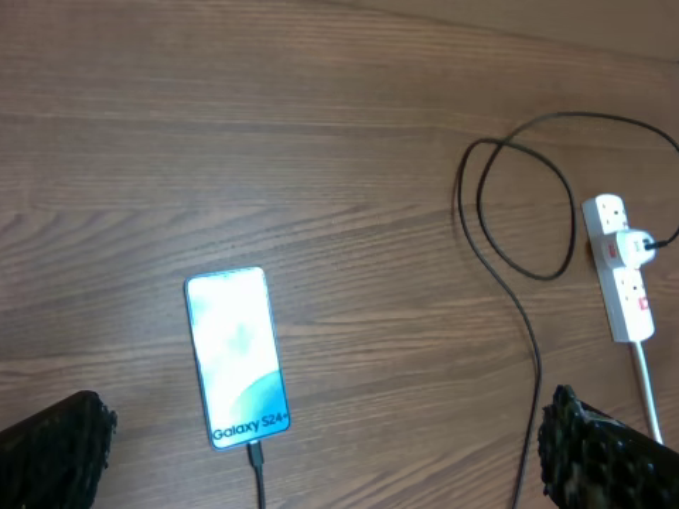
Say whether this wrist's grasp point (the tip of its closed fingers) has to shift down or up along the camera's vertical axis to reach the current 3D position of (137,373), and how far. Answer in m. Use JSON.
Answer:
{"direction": "down", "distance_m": 0.071}

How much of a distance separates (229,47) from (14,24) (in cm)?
19.5

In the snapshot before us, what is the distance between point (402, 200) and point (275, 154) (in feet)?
0.518

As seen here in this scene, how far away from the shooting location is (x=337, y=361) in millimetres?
473

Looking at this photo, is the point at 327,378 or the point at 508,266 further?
the point at 508,266

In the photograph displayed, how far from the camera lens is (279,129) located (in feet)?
1.625

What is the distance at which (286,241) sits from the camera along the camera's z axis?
47.5 centimetres

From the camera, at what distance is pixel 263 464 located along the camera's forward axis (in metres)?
0.426

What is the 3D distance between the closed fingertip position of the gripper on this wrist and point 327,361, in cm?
38.2

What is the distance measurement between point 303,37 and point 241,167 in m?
0.183

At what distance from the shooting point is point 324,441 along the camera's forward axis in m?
0.453

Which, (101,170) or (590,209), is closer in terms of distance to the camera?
(101,170)

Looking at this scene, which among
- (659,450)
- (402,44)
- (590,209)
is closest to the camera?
(659,450)

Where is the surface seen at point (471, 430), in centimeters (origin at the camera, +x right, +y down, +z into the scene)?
(15.0, 20.0, 52.3)

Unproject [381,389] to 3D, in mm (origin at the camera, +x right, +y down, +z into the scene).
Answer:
(44, 143, 487)

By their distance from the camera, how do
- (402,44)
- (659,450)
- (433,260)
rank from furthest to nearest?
(402,44) → (433,260) → (659,450)

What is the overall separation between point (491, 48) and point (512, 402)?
47.9cm

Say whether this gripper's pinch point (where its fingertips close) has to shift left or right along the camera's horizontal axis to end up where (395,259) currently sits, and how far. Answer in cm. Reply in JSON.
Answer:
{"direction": "right", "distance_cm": 6.6}

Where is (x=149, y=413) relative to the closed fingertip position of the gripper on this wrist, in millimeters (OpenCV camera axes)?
(-163, 104, 300)

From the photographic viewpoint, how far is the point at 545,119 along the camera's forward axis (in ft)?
2.197

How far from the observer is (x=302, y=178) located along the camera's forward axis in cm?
49.5

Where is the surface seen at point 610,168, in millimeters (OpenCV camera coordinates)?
(416, -131, 708)

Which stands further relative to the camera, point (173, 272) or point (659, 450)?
point (173, 272)

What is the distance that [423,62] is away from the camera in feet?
1.954

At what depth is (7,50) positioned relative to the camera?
403mm

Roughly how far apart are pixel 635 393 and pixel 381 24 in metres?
0.606

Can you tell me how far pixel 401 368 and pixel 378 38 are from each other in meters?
0.401
